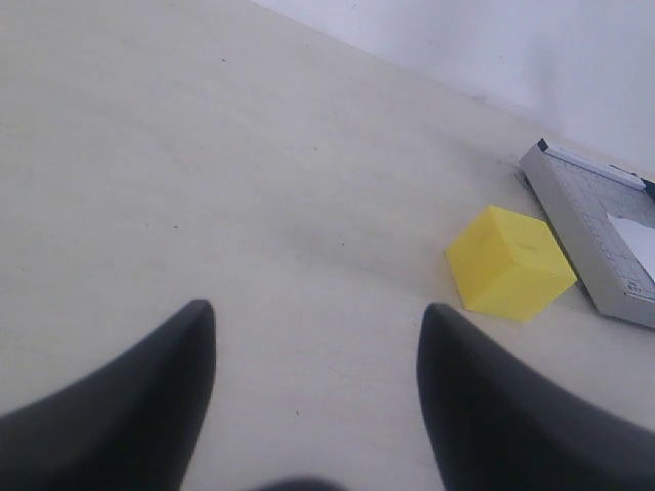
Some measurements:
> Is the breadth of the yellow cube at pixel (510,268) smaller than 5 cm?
no
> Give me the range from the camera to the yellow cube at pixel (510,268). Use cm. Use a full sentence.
The yellow cube at pixel (510,268) sits 35.3 cm from the camera.
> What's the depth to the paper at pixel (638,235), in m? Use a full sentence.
From where the picture was taken, the paper at pixel (638,235) is about 0.527 m away.
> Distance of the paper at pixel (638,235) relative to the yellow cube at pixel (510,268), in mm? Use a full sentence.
The real-world distance between the yellow cube at pixel (510,268) and the paper at pixel (638,235) is approximately 267 mm.
